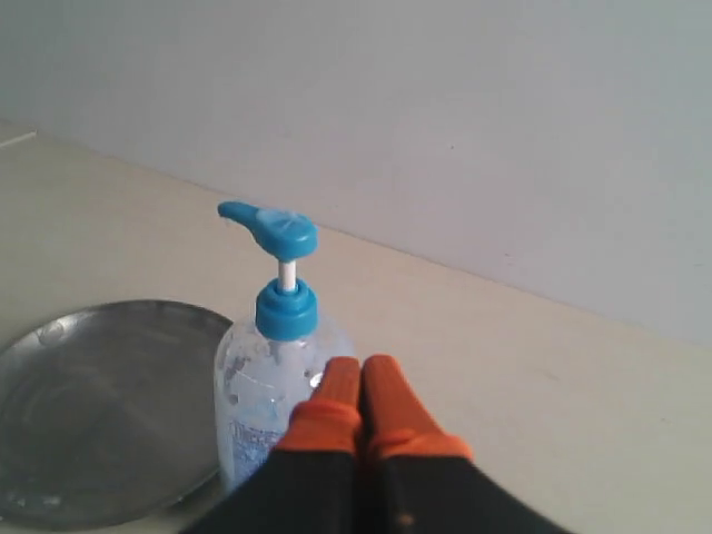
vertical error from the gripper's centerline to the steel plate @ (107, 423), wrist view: down by 23.4 centimetres
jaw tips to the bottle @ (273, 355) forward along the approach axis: 16.2 centimetres
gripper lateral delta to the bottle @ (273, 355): left by 4.4 centimetres
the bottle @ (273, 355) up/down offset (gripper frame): down by 9.0 centimetres
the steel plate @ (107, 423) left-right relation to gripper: left
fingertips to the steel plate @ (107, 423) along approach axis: 28.9 centimetres
